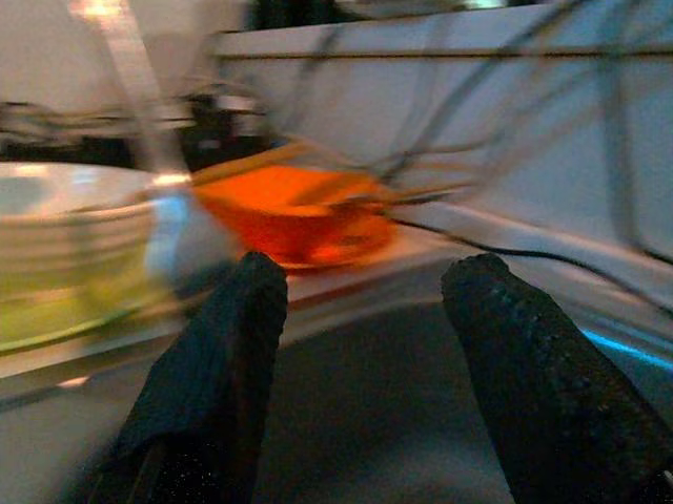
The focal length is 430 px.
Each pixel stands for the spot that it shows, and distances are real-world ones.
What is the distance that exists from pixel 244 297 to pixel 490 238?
41.0 centimetres

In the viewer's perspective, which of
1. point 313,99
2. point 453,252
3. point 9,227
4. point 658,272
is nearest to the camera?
point 9,227

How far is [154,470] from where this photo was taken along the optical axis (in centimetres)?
5.4

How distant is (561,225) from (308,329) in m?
0.270

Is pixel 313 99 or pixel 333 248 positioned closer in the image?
pixel 333 248

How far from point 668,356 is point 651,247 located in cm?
10.2

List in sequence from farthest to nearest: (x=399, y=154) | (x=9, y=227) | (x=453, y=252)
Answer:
(x=399, y=154) → (x=453, y=252) → (x=9, y=227)

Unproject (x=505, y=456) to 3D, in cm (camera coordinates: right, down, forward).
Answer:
(3.0, 3.7, 7.4)

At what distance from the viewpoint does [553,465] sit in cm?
6.2

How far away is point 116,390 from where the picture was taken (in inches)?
8.14

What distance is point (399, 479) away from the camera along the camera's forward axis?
0.354 meters

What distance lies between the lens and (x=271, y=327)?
0.292 feet

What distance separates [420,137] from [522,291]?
1.417ft

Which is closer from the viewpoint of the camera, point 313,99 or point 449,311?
point 449,311

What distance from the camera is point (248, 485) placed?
0.068 m

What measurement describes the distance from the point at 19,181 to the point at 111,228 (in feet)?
0.510

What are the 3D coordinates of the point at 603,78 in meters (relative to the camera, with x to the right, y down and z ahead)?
(0.220, -0.138, 0.346)

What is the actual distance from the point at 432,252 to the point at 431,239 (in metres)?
0.039

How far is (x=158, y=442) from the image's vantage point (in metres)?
0.057

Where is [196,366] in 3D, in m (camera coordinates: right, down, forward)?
(-0.021, 0.018, 0.064)

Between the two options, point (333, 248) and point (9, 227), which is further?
point (333, 248)

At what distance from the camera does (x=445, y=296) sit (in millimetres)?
107

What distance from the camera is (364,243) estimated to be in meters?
0.389
